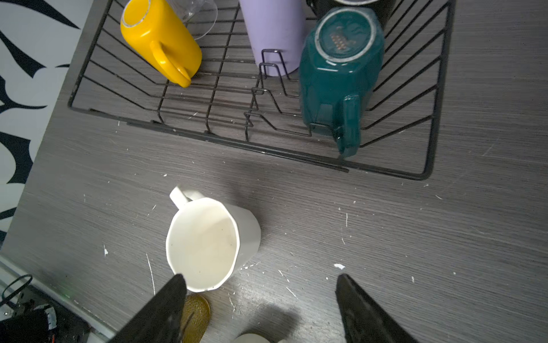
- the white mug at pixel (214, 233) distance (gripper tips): 187mm.
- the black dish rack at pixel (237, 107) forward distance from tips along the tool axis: 264mm.
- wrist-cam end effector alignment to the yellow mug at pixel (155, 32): Left 150mm; up 130mm.
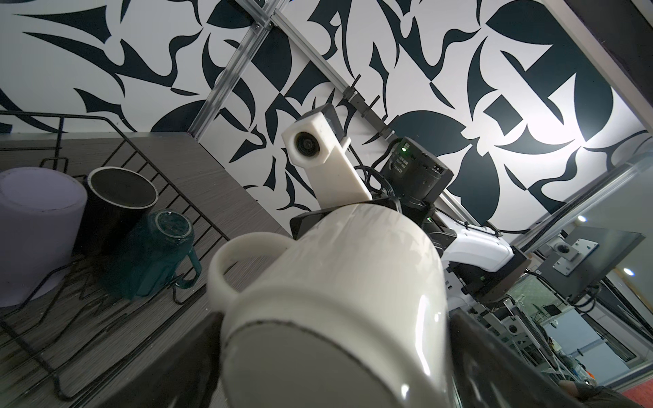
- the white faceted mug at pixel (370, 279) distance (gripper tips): 35mm.
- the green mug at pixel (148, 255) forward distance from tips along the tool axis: 171mm.
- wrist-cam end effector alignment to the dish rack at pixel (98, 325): Left 315mm; down 194mm.
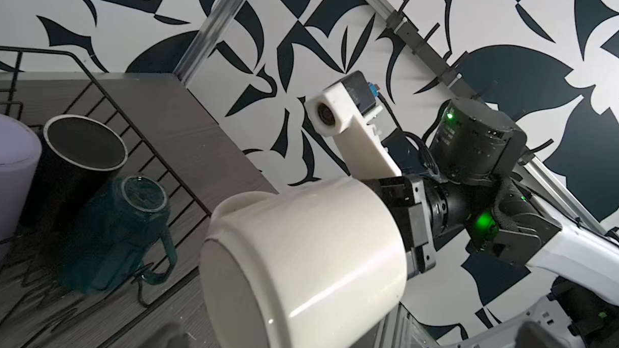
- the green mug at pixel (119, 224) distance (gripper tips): 323mm.
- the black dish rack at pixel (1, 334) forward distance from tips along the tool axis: 147mm.
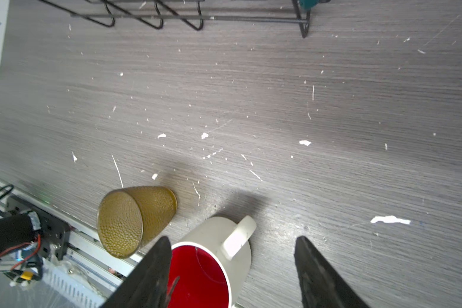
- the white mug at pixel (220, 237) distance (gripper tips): 132mm.
